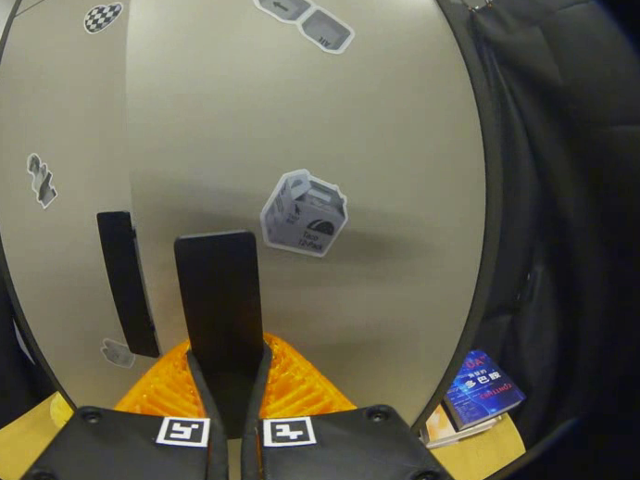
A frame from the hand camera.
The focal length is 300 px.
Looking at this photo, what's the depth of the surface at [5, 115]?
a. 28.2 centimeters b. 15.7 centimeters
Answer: b
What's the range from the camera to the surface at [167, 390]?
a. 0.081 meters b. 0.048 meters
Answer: a
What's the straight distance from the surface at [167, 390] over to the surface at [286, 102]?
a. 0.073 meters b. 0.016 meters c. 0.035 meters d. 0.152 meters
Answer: d
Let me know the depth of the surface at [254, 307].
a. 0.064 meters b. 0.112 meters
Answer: b
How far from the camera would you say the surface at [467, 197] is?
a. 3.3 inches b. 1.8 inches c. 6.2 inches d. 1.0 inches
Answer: c
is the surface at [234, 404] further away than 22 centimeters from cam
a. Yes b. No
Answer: b
